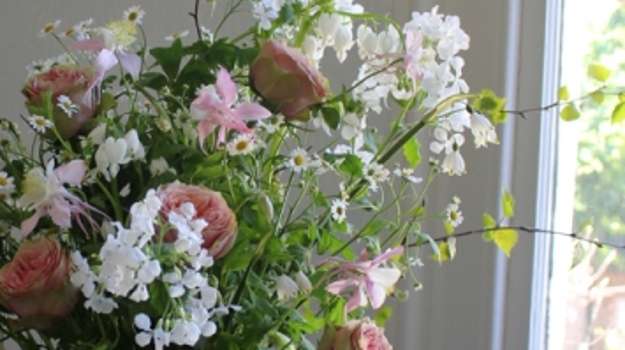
I want to know how far the cluster of white flowers at column 426, row 76 is from the flower arrangement at column 168, row 236.
23 centimetres
Say the depth of the flower arrangement.
119 centimetres
Camera-to-cluster of white flowers at column 426, row 76 range?
125 centimetres
